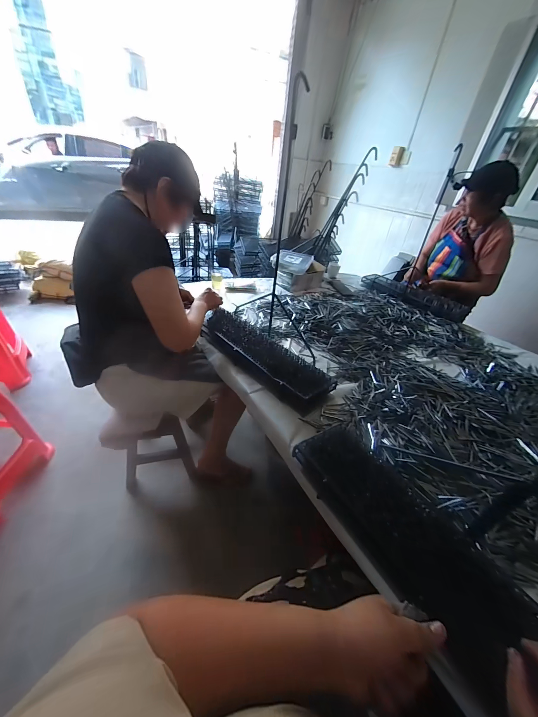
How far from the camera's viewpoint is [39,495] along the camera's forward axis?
3.053 feet

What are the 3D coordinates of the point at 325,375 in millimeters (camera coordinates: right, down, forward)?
(164, 49, 779)

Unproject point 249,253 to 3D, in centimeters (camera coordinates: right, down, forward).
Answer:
(-13.1, -69.3, 175.8)

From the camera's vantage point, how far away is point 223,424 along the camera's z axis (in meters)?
1.03

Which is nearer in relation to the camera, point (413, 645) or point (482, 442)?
point (413, 645)

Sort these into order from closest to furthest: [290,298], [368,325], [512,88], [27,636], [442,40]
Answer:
[27,636] < [368,325] < [290,298] < [512,88] < [442,40]

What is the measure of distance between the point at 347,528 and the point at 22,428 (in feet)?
3.77

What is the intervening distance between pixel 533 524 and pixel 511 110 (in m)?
2.17

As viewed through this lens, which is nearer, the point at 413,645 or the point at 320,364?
the point at 413,645

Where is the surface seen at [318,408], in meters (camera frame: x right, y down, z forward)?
(0.142, 0.143, 0.761)

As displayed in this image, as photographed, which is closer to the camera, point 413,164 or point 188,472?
point 188,472

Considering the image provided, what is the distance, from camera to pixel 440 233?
1467 mm

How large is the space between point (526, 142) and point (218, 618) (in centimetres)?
252.7

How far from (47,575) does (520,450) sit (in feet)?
4.56

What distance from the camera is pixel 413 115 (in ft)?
6.29

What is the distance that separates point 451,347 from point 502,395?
29.7cm

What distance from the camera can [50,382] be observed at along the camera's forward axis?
5.016ft

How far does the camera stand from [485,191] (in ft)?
4.03

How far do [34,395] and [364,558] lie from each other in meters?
1.73

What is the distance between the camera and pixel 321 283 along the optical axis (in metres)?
1.63

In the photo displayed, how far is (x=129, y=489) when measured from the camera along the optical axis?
100.3 cm

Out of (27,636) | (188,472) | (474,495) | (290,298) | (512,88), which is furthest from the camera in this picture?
(512,88)

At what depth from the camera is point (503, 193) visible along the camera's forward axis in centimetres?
119.1
